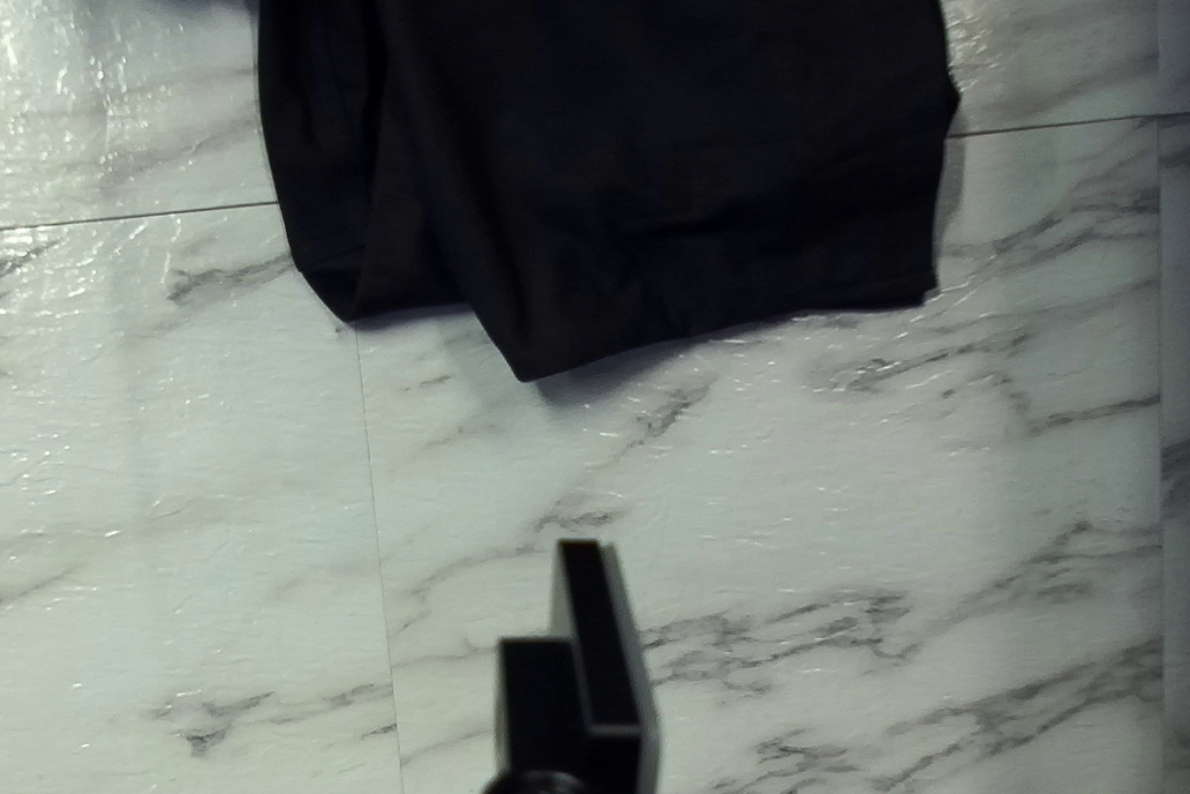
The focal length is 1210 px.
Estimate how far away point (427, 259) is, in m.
0.449
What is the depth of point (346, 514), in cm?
47.3
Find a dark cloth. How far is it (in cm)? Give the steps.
Pixel: (602, 126)
Endpoints: (270, 158), (941, 158)
Size in the image = 941 - 270 = 671 px
Real size ≈ 24.7 cm
Distance from the camera = focal length * real size / size in the image = 1210 * 24.7 / 671 = 44.5 cm
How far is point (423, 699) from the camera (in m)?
0.484
